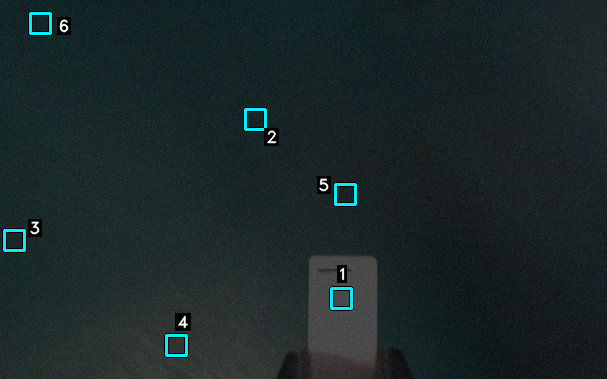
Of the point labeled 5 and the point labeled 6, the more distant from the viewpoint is the point labeled 6.
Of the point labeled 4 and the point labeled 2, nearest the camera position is the point labeled 4.
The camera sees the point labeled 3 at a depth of 26.2 cm.
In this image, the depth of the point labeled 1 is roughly 9.1 cm.
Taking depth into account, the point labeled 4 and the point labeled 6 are 27.5 cm apart.
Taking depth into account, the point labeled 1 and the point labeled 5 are 17.8 cm apart.
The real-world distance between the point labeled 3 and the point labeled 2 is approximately 18.6 cm.
